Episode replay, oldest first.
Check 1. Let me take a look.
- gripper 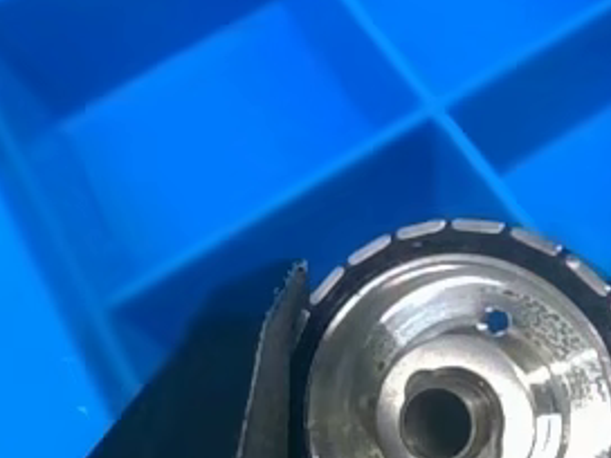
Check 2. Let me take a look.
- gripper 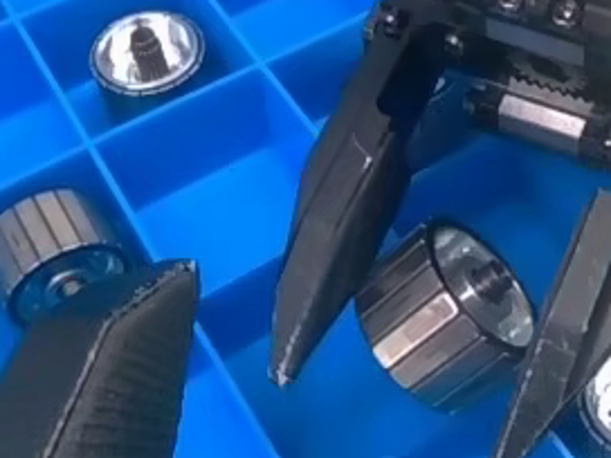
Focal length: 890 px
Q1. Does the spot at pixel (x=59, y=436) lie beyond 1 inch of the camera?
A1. yes

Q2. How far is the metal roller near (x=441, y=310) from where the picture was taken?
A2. about 7.0 inches

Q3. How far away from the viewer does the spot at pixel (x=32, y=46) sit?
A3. about 10.4 inches

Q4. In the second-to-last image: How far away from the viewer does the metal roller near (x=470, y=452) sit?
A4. about 3.4 inches

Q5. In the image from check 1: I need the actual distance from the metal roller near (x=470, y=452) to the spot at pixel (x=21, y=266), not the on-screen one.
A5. about 2.2 inches

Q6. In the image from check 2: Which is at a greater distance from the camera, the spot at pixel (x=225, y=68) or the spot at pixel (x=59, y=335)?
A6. the spot at pixel (x=225, y=68)

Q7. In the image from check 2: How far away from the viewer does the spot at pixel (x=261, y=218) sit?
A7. about 10.1 inches

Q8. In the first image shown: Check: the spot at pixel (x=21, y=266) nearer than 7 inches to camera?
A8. yes

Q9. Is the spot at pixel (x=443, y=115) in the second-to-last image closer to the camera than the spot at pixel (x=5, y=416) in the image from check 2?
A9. no

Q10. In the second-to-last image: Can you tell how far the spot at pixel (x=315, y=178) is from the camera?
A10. about 4.7 inches

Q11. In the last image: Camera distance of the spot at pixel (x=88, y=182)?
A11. about 9.6 inches

